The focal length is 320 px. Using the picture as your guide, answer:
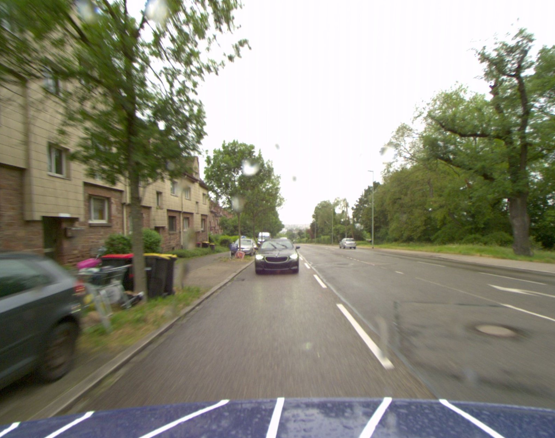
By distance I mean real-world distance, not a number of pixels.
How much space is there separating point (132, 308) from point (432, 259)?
18.9m

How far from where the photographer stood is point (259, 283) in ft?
37.4

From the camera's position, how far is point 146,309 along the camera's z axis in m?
6.46

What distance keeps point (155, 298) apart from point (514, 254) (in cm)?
2305

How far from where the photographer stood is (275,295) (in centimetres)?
840

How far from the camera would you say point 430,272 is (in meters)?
12.3

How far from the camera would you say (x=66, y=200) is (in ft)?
37.8

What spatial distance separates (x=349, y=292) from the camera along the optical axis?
8510 millimetres

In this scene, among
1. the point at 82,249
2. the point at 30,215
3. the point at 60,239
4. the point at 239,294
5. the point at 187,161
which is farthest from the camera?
the point at 82,249

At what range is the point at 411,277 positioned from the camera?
1078 cm

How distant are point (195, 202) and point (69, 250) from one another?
17450 mm

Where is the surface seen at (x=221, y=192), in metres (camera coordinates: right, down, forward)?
(-3.86, -1.76, 22.00)

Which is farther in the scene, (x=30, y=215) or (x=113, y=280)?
(x=30, y=215)

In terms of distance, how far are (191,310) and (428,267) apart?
11.5 meters

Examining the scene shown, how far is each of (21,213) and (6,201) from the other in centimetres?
60

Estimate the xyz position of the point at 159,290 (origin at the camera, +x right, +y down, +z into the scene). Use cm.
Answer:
(-265, 163, 710)

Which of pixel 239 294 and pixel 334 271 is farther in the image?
pixel 334 271

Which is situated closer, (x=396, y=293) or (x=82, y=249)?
(x=396, y=293)

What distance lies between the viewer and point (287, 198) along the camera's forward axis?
36.3 meters

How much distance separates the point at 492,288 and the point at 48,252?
14419mm

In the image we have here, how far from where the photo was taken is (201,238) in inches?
1257

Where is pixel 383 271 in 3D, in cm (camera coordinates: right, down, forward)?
(437, 216, 1283)

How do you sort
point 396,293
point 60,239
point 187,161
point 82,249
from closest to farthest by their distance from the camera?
1. point 187,161
2. point 396,293
3. point 60,239
4. point 82,249
